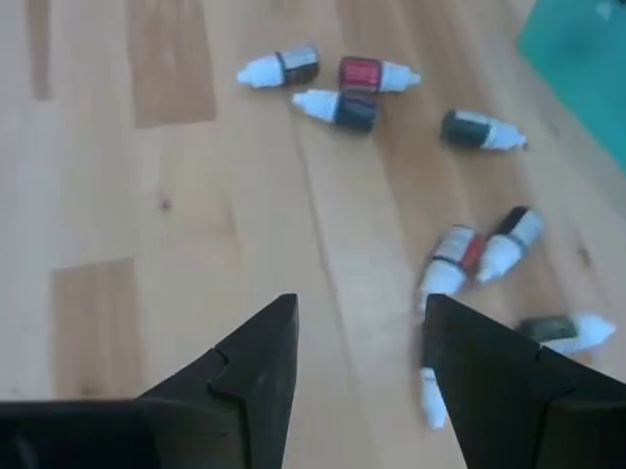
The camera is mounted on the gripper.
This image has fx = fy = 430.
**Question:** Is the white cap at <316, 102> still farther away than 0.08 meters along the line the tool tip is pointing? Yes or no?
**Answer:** yes

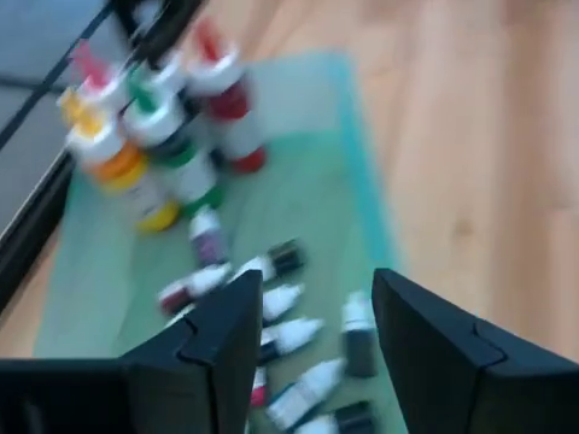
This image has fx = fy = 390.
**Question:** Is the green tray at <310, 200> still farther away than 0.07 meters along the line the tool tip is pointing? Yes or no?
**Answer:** yes

